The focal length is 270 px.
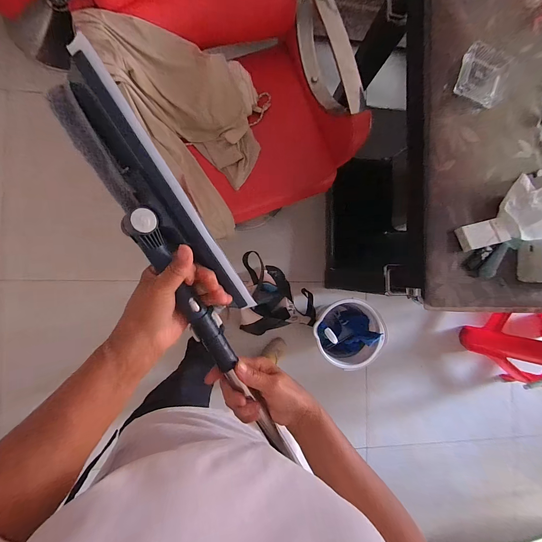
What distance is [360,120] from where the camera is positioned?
696 mm

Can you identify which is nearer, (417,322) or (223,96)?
(223,96)

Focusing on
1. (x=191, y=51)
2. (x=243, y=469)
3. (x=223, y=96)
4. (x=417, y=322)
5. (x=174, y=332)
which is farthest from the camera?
(x=417, y=322)

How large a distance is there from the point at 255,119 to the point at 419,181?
0.53 metres

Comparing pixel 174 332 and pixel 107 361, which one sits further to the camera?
pixel 174 332

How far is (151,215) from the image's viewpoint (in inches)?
9.91

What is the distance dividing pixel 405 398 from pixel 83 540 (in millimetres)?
1787

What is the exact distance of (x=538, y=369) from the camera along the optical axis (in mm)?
1249

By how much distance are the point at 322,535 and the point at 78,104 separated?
1.371 ft

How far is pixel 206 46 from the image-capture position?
2.495ft

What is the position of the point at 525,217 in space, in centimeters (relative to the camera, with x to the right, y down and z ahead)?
(54.7, -11.6, 57.6)

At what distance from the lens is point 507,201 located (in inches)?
22.11

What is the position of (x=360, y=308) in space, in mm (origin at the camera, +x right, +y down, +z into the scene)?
(381, 160, 1135)

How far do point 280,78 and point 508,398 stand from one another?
69.27 inches

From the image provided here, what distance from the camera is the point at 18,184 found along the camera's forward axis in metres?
1.26

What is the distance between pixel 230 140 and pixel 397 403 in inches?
65.83

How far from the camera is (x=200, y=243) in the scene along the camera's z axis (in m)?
0.28

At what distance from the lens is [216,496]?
20.2 centimetres

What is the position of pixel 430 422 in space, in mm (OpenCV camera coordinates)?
(899, 854, 1506)

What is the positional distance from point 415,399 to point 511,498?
22.51 inches

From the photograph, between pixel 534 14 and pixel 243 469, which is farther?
pixel 534 14

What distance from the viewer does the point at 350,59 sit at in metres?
0.68

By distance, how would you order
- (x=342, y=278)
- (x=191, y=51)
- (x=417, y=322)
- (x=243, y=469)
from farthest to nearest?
1. (x=417, y=322)
2. (x=342, y=278)
3. (x=191, y=51)
4. (x=243, y=469)
